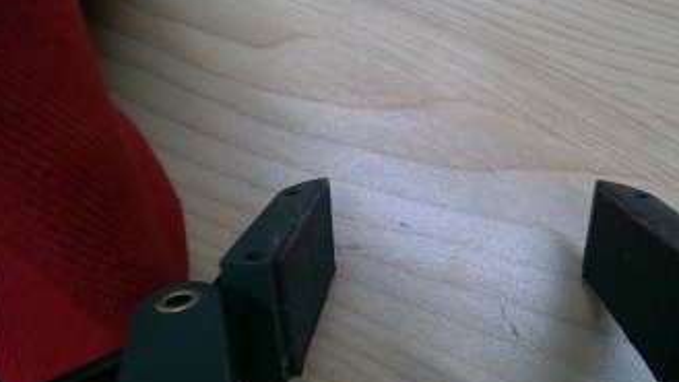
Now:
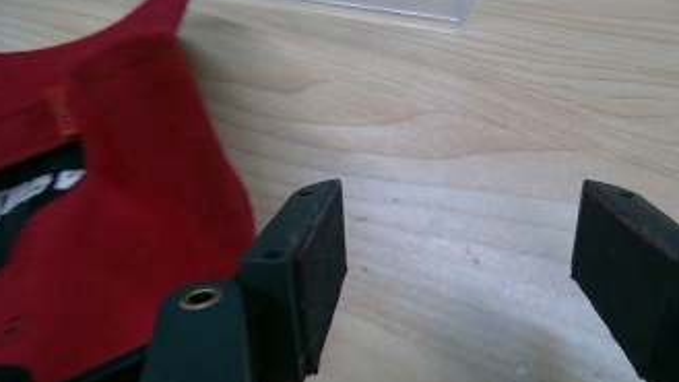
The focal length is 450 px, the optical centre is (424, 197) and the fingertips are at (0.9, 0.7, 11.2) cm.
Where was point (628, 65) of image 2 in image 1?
out of view
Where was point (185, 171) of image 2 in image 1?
[95, 149]
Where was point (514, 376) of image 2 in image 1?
out of view
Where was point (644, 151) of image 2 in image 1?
out of view
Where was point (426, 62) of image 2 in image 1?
[448, 29]
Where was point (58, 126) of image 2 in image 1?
out of view
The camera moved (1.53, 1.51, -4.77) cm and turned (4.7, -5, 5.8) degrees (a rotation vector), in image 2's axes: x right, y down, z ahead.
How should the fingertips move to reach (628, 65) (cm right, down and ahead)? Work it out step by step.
Same point in image 1: out of view, so can't triangulate
Depth ≈ 18.3 cm
Right of the camera = (x − centre x) × depth / focal length = (628 − 424) × 18.3 / 450 = 8.3 cm
Down from the camera = (y − centre y) × depth / focal length = (65 − 197) × 18.3 / 450 = -5.4 cm
From the fingertips = (right, down, depth) − fingertips = (8.3, -5.4, 18.3) − (0.9, 0.7, 11.2) = (7.4, -6.1, 7.1) cm
If I closed now, would that point be between the fingertips? no
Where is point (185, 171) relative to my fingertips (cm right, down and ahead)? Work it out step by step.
Same point in image 1: (95, 149)
Lens distortion: small
Corrected for the turn = (95, 149) rotated by (-4.7, 5, -5.8) degrees = (151, 217)
Shift in y = 217 − 171 = 46 px
Pixels from centre = 217 − 197 = 20 px
Depth = (focal length × move down − pixels from centre × move ahead) / shift = (450 × 1.51 − 20 × (-4.77)) / 46 = (679.5 − (-95.4)) / 46 = 774.9 / 46 = 16.8 cm
Right of the camera = (x − centre x) × depth / focal length = (185 − 424) × 16.8 / 450 = -8.9 cm
Down from the camera = (y − centre y) × depth / focal length = (171 − 197) × 16.8 / 450 = -1.0 cm
From the fingertips = (right, down, depth) − fingertips = (-8.9, -1.0, 16.8) − (0.9, 0.7, 11.2) = (-9.8, -1.7, 5.6) cm
If I closed now, would that point be between the fingertips? no
